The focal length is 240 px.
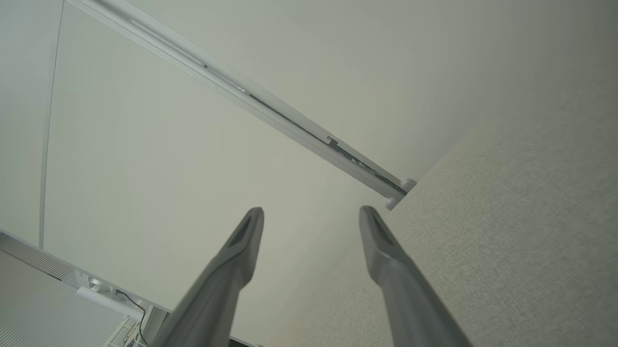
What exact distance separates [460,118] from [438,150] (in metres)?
0.10

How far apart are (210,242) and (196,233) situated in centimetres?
6.1

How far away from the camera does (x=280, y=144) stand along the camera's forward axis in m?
0.69

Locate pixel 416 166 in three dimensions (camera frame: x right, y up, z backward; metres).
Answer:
(0.313, 0.074, -0.686)

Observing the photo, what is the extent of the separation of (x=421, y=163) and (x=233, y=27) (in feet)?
2.01

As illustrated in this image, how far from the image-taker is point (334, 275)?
0.49 metres

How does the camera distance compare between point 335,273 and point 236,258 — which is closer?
point 236,258

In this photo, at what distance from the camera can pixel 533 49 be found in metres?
0.52

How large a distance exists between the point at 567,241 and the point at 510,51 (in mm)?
588

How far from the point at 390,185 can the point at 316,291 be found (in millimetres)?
391

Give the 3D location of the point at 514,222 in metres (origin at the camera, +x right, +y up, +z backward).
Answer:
(0.190, -0.028, -0.213)

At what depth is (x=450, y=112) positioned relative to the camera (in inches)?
23.95

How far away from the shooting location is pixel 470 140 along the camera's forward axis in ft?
1.13

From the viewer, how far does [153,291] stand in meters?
1.03

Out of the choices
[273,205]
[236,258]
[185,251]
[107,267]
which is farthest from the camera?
[107,267]

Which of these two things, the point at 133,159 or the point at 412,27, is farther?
the point at 133,159

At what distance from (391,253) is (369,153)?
0.64m

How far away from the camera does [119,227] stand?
35.22 inches

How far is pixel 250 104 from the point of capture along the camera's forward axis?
0.66 metres

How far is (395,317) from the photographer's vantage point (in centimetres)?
7.0

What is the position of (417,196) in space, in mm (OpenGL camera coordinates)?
(175, -7, -380)

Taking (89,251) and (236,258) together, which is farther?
(89,251)

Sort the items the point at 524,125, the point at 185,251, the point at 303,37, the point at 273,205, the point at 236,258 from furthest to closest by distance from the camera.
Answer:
the point at 185,251 > the point at 273,205 > the point at 303,37 > the point at 524,125 > the point at 236,258
